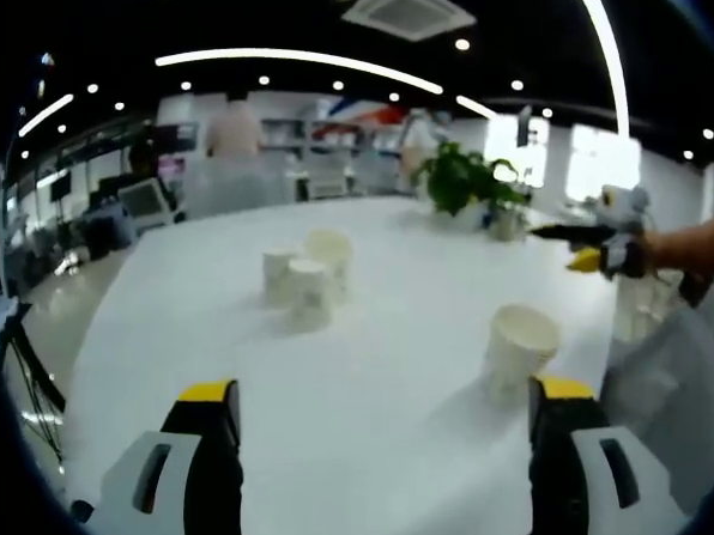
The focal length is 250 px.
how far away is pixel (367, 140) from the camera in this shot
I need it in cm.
roughly 431.5 centimeters
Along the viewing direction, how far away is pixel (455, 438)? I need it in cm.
roughly 18.2 centimeters
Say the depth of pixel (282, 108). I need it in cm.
roughly 432.1 centimeters
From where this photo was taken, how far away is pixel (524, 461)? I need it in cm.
roughly 14.3 centimeters
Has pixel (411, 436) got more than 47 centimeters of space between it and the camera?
no
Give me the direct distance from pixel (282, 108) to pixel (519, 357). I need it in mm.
roughly 5578 millimeters
